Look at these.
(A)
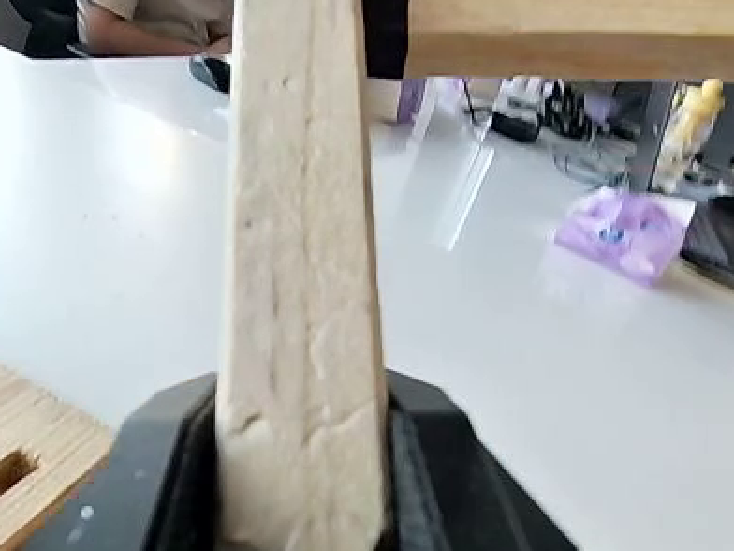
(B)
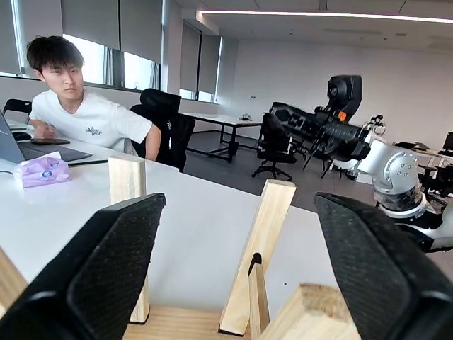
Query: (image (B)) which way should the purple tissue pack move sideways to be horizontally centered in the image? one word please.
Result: Right
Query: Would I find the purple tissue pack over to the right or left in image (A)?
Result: Right
